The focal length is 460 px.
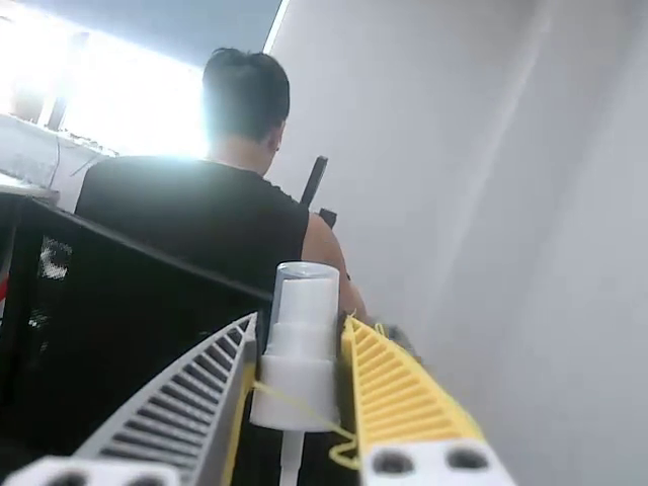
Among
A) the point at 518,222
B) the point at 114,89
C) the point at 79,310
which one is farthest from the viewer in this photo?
the point at 114,89

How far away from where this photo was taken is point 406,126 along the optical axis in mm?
1854

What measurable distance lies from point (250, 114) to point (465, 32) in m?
1.425

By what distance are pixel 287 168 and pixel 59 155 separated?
961 mm

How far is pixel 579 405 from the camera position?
1.079 meters

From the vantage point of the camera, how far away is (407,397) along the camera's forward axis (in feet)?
0.308

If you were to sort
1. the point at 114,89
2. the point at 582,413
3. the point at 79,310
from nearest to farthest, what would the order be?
the point at 79,310, the point at 582,413, the point at 114,89

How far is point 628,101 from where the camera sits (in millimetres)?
1350

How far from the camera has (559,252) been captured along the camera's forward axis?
1345 millimetres

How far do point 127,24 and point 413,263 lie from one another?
157.7cm

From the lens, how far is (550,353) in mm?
1234

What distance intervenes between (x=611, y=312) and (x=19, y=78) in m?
2.355

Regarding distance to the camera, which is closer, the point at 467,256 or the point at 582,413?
the point at 582,413

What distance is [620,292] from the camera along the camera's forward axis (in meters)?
1.094

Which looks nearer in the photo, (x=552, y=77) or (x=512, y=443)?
(x=512, y=443)

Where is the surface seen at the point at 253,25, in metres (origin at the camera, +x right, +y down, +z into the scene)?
(-0.247, -0.893, 1.947)

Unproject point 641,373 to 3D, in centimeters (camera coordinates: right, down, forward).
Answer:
(68.2, 28.0, 95.1)

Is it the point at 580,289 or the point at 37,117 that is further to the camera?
the point at 37,117

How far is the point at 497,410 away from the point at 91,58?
2076mm

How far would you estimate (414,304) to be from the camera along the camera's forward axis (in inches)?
71.40

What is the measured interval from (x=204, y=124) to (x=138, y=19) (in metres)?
1.514

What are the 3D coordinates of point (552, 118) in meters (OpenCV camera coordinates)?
(0.823, -0.407, 1.585)

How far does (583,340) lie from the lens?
1.143m
